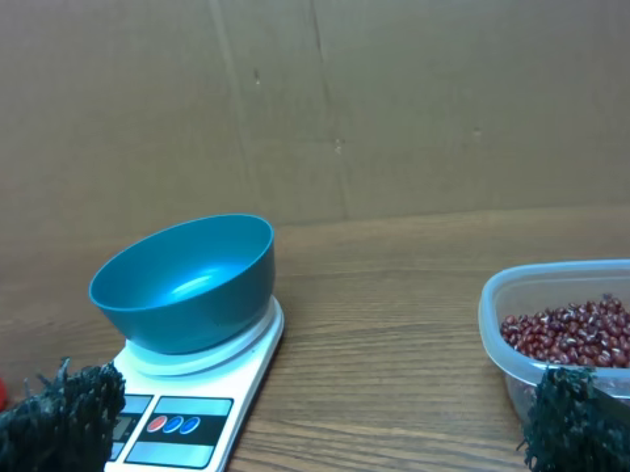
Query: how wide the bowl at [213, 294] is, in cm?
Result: Measured across, the bowl at [213, 294] comes to 14.0 cm.
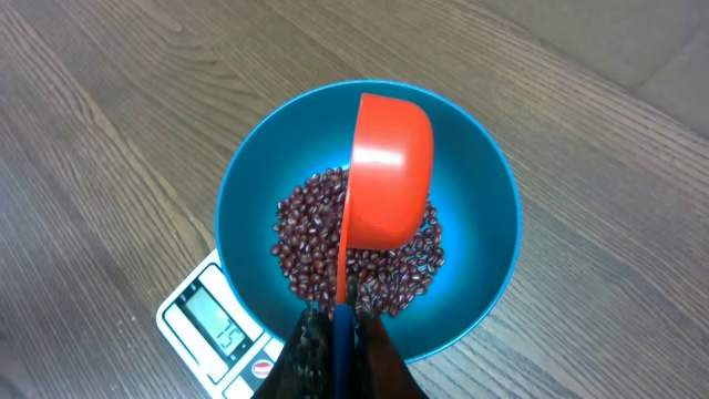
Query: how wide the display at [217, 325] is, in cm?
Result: Measured across, the display at [217, 325] comes to 2.0 cm.
